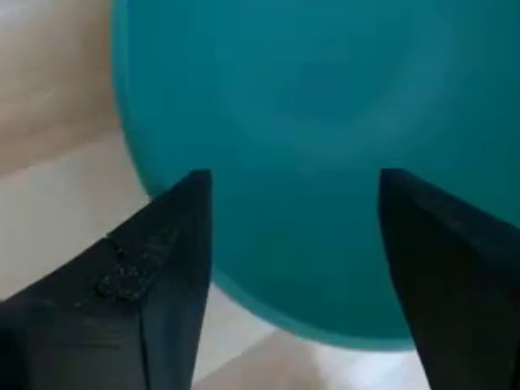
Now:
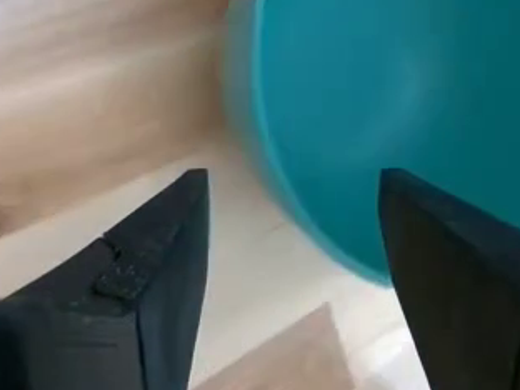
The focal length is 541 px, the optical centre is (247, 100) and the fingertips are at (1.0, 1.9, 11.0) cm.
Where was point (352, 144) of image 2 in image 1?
[335, 137]
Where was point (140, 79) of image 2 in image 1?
[18, 35]
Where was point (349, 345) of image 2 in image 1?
[326, 365]
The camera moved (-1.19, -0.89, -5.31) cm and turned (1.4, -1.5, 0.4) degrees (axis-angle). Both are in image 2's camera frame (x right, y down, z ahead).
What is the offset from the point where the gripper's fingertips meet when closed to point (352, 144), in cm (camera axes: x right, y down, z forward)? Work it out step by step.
Same point in image 1: (335, 137)
Lens distortion: small
Corrected for the turn = (335, 137) rotated by (-1.4, 1.5, -0.4) degrees = (350, 150)
Shift in y = 150 − 144 = 6 px, too small to triangulate
Estimated depth ≈ 25.1 cm
Right of the camera = (x − centre x) × depth ÷ focal length = (352 − 247) × 25.1 ÷ 541 = 4.9 cm
Down from the camera = (y − centre y) × depth ÷ focal length = (144 − 100) × 25.1 ÷ 541 = 2.0 cm
From the fingertips = (right, down, depth) − fingertips = (4.9, 2.0, 25.1) − (1.0, 1.9, 11.0) = (3.9, 0.1, 14.1) cm
Between the fingers? no
